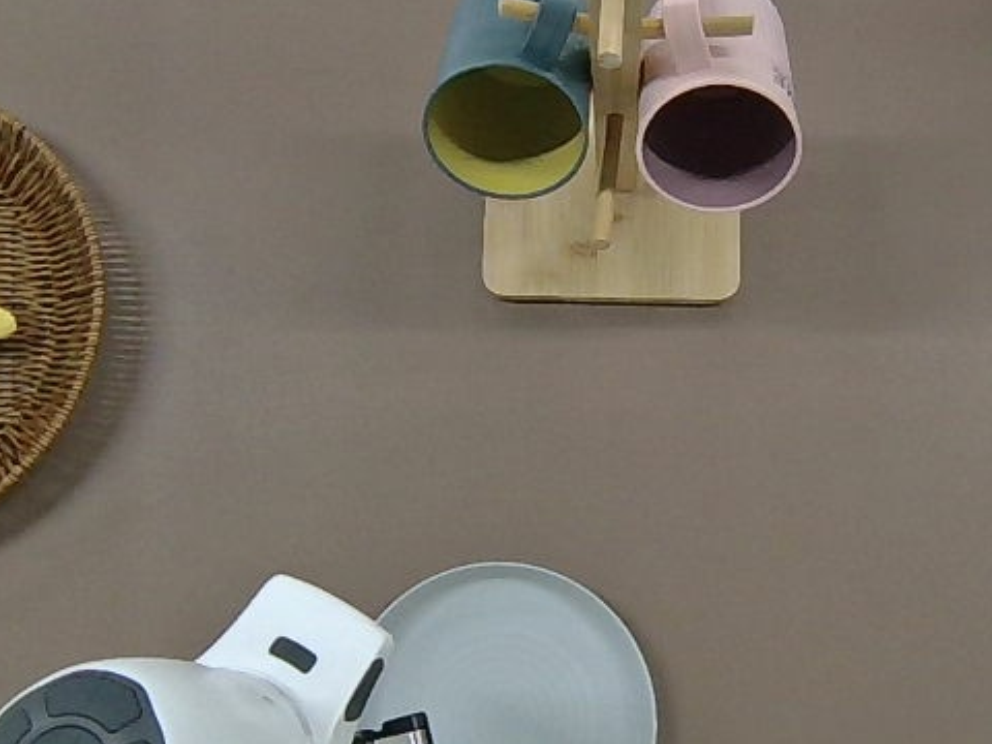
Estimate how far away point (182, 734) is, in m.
0.51
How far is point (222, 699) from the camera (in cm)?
54.4
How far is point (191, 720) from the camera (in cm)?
51.5
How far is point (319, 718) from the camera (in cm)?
62.9
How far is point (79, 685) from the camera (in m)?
0.51
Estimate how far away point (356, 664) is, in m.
0.64
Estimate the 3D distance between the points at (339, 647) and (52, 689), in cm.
15.5
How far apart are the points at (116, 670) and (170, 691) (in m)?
0.02
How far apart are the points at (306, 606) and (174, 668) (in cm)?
11.5
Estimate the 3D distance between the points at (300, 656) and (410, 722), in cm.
12.6
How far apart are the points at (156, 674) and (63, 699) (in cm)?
3.3
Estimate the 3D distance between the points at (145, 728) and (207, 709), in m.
0.03
